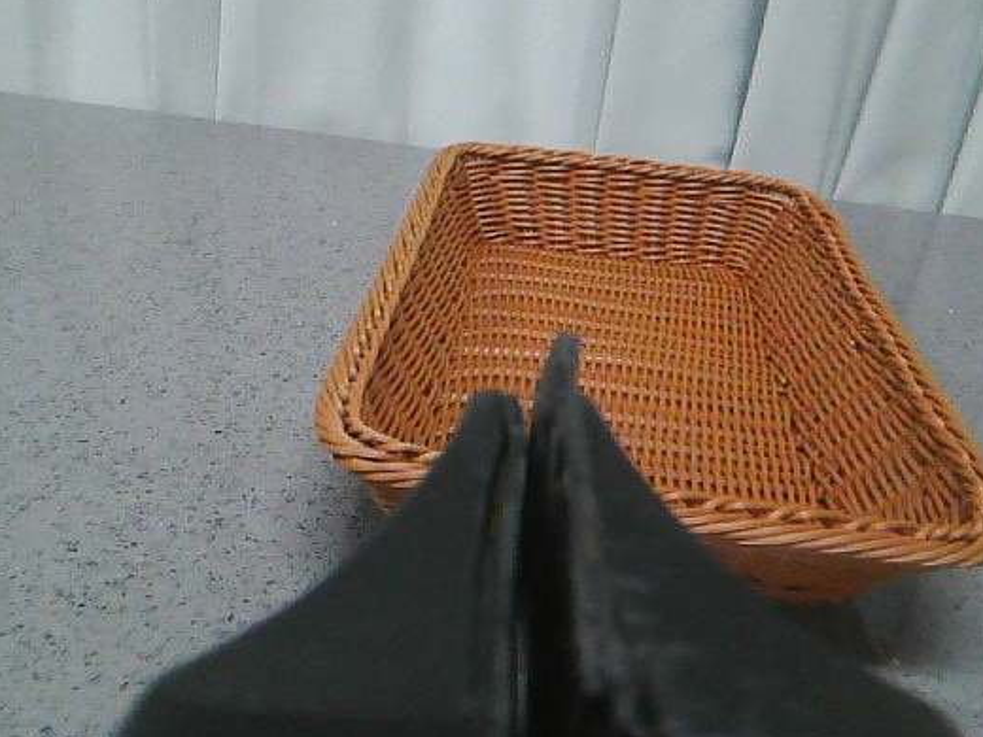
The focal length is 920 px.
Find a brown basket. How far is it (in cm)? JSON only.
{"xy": [755, 375], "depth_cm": 48.4}
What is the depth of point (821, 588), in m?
0.33
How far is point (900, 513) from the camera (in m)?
0.35
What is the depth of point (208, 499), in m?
0.36
